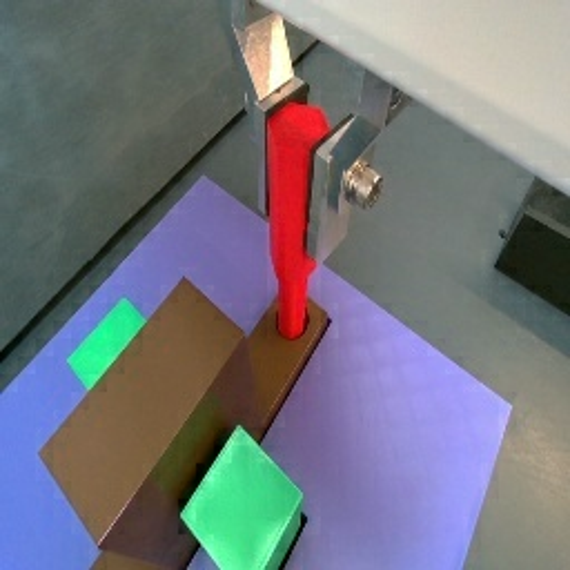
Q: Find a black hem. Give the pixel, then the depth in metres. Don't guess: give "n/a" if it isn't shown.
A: n/a
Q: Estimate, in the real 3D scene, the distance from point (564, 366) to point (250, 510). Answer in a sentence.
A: The distance separating point (564, 366) and point (250, 510) is roughly 0.249m.
